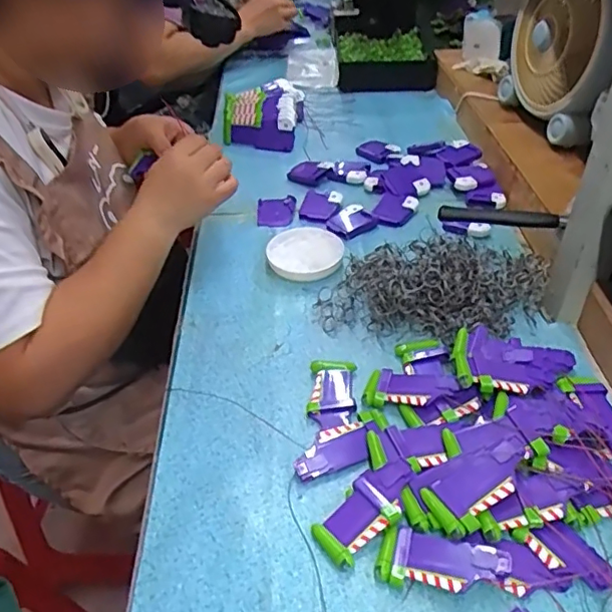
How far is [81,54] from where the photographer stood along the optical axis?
0.653m

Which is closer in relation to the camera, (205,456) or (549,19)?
(205,456)

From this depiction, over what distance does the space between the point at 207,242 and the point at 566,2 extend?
1.860ft

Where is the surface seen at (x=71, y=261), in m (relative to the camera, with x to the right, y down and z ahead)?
(-0.253, -0.048, 0.628)

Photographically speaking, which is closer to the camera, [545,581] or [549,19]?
[545,581]

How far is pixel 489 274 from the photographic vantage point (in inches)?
23.27

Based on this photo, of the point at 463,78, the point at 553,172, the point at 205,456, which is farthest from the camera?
the point at 463,78

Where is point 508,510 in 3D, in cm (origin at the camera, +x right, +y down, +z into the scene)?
(15.2, 15.3, 41.7)

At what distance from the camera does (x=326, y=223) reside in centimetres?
75.0

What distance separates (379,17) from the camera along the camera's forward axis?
122.5 cm

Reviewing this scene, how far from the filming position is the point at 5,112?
1.934 feet

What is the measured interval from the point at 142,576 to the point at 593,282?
0.480 metres

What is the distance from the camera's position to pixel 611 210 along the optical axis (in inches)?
19.56

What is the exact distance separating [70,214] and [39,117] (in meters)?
0.108

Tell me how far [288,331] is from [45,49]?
39.9cm

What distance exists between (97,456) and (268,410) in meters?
0.315

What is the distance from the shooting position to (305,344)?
59.1cm

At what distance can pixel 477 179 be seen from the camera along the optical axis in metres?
0.785

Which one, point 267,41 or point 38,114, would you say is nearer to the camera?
point 38,114

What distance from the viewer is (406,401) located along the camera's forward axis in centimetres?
50.5

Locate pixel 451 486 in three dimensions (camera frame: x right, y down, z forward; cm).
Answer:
(11.2, 13.7, 42.6)

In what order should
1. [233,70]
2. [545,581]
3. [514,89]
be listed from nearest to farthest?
1. [545,581]
2. [514,89]
3. [233,70]

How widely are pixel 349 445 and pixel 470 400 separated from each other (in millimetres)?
115
